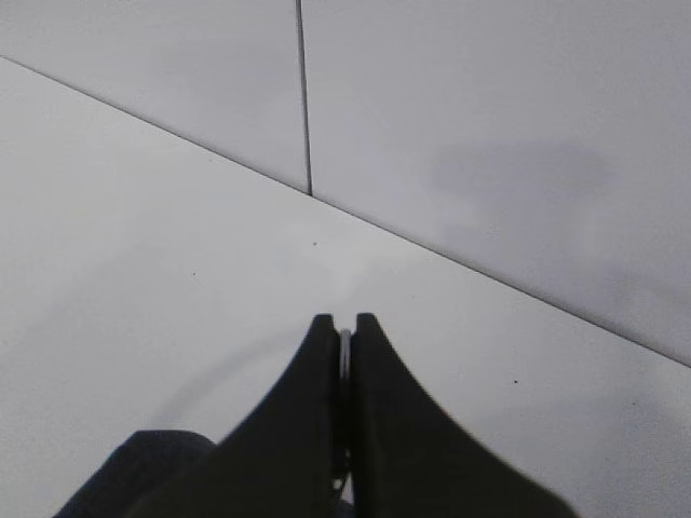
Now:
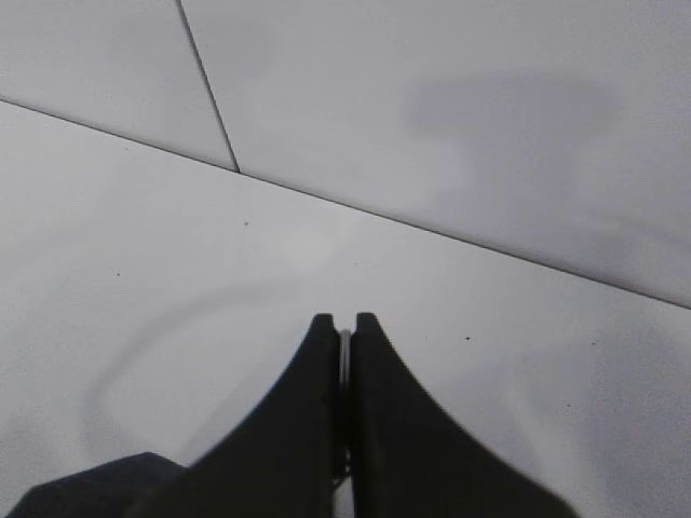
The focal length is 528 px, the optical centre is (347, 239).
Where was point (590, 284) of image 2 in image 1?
[609, 336]
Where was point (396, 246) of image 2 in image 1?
[441, 278]
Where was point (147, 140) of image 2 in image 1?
[231, 156]
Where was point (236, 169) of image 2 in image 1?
[309, 192]
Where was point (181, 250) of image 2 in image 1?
[253, 254]
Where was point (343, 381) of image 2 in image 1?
on the gripper
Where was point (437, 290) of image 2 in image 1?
[474, 322]
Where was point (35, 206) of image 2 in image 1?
[128, 198]
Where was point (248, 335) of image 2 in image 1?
hidden
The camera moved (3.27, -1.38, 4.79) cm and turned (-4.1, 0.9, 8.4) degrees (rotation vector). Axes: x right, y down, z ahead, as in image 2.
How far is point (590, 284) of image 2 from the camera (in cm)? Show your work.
Same point in image 1: (609, 336)
Lens distortion: small
Without the rotation = (609, 336) rotated by (4.1, -0.9, -8.4) degrees = (605, 259)
Disparity in y = 259 - 284 = -25 px
Pixels from centre = 259 - 239 = 20 px
Depth = (focal length · move down - pixels from centre · move ahead) / disparity = (528 · (-1.38) - 20 · 4.79) / (-25) = (-728.64 - 95.8) / (-25) = -824.44 / (-25) = 33.0 cm
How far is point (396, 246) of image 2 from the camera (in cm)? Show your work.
Same point in image 1: (441, 278)
Lens distortion: small
Without the rotation = (441, 278) rotated by (4.1, -0.9, -8.4) degrees = (434, 227)
Disparity in x = 434 - 396 = 38 px
Pixels from centre = 434 - 347 = 87 px
Depth = (focal length · move right - pixels from centre · move ahead) / disparity = (528 · 3.27 - 87 · 4.79) / 38 = (1726.56 - 416.73) / 38 = 1309.83 / 38 = 34.5 cm
